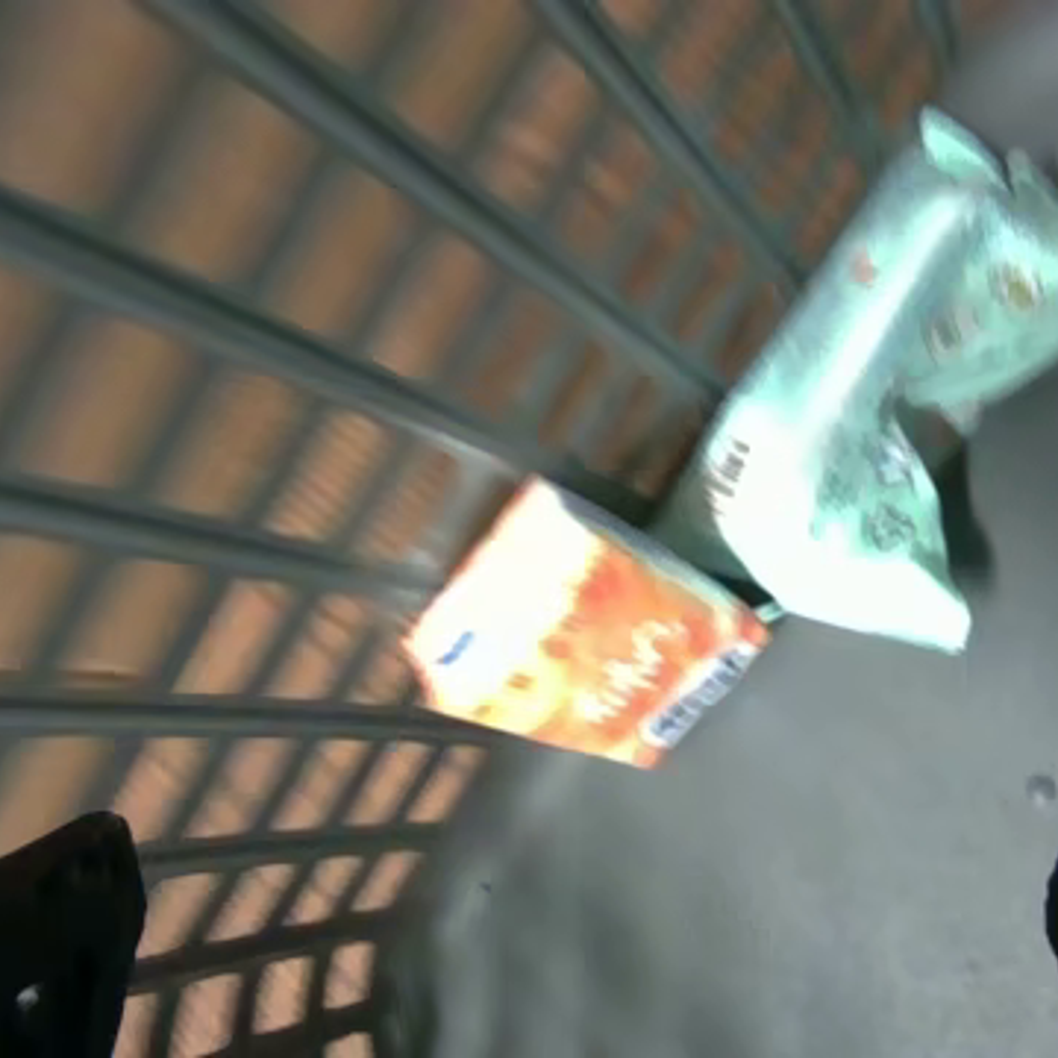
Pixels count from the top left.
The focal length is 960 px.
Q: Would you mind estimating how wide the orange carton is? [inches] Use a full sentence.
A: The width across the orange carton works out to 2.1 inches.
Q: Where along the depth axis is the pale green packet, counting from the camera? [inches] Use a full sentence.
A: The pale green packet is at a depth of 7.9 inches.
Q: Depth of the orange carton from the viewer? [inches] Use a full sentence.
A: The orange carton is at a depth of 8.0 inches.
